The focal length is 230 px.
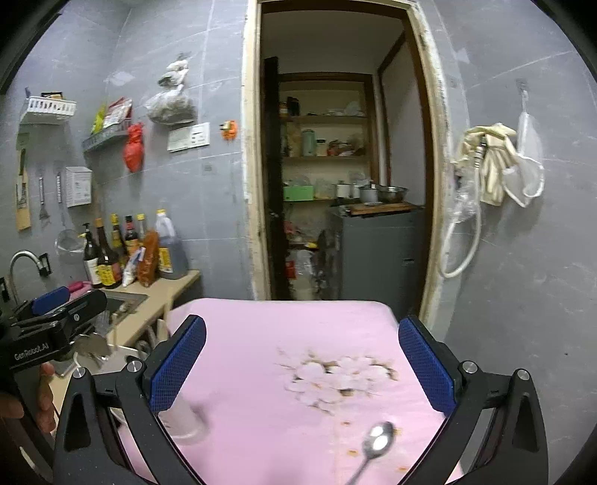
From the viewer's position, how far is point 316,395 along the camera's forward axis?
1.020ft

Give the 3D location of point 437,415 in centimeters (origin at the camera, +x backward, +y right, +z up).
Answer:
(-22.9, 20.4, -24.4)

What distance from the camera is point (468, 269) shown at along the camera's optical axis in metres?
0.736

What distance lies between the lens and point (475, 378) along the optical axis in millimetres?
53

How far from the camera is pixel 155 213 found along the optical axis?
0.767 m

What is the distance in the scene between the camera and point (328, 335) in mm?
457

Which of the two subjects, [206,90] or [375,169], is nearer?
[206,90]

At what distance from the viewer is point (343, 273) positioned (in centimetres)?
120.3

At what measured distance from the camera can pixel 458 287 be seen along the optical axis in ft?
2.625

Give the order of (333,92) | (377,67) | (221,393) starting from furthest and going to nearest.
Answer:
(333,92), (377,67), (221,393)

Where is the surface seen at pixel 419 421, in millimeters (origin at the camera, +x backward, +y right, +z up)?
(-226, 171, -243)

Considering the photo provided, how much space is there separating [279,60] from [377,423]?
2422 millimetres

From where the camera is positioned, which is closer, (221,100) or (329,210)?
(221,100)

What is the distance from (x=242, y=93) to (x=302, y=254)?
52.94 inches

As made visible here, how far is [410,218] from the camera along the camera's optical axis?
1.135 m

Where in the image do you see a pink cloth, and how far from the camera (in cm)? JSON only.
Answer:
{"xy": [291, 336], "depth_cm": 46.1}

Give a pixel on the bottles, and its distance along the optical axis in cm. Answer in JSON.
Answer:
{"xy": [108, 254], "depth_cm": 63.4}

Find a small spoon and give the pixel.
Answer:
[377, 446]

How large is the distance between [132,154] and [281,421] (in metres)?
0.925

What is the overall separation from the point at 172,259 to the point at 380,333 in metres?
0.692
